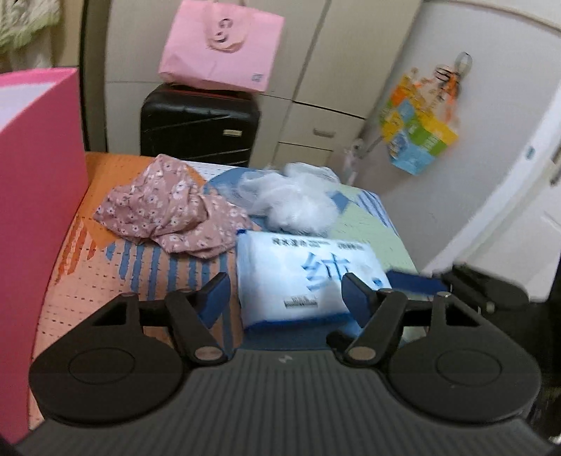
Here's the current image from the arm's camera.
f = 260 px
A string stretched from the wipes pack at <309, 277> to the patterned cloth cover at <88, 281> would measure 6.3 inches.
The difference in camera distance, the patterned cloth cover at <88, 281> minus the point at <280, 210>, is -2.6 inches.
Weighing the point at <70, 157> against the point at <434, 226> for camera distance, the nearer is the point at <70, 157>.
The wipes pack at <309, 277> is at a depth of 7.2 inches.
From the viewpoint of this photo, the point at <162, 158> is 5.8 inches away.
